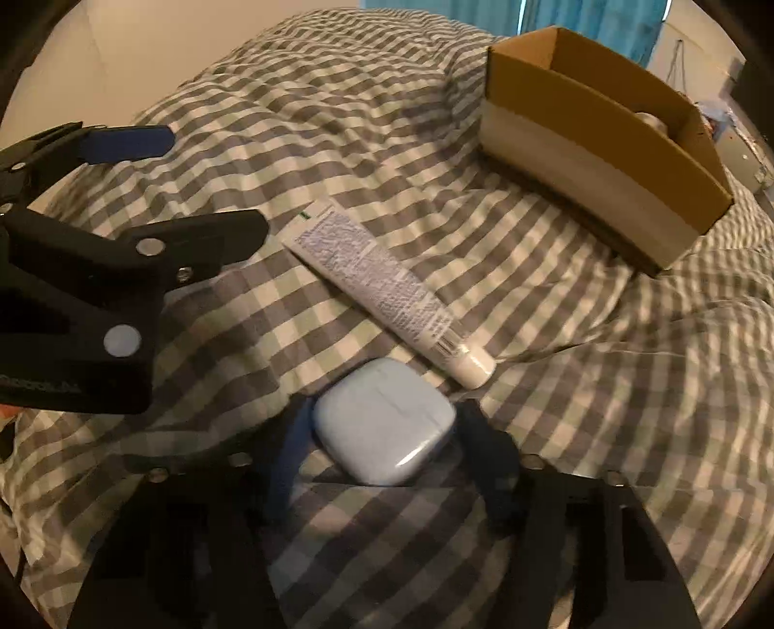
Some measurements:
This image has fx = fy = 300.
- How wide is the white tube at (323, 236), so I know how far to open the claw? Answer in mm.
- about 26 mm
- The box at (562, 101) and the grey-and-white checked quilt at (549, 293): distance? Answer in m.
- about 0.122 m
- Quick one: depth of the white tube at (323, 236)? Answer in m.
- about 0.128 m
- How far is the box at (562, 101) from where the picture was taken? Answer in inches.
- about 4.6 in
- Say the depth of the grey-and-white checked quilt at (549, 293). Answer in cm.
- about 15.4 cm
